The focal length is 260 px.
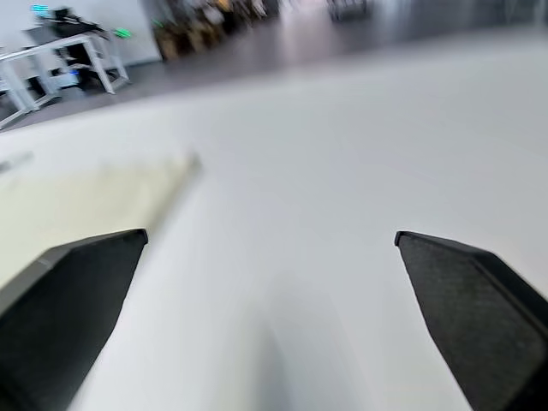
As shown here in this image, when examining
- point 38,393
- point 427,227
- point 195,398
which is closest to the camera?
point 38,393

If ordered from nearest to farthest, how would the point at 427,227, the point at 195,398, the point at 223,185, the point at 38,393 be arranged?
the point at 38,393, the point at 195,398, the point at 427,227, the point at 223,185

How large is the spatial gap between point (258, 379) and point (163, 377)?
0.176 feet

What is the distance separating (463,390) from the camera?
0.07 meters

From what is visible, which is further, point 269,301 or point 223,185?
point 223,185

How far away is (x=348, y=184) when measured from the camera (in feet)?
0.75

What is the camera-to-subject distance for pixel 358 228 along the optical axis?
7.62 inches

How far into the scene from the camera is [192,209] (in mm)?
245

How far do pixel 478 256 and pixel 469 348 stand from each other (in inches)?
0.89

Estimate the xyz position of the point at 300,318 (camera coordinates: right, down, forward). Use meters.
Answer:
(0.016, 0.058, 0.153)

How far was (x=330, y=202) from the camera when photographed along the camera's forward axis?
0.715 feet

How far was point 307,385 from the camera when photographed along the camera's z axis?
128 millimetres

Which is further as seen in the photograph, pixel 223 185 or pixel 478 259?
pixel 223 185

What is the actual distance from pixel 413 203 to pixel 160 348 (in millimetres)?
202

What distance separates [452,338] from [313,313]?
92mm

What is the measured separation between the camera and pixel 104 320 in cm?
7.3

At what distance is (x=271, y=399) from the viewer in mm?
127

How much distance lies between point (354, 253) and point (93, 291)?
15.1 centimetres

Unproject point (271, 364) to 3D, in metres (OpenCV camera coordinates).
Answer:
(-0.001, 0.076, 0.138)

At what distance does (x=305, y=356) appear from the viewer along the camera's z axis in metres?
0.14

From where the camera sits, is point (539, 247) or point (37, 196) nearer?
point (539, 247)

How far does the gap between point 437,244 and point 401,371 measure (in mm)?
83

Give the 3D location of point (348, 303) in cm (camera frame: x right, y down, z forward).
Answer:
(4.4, 4.9, 15.5)
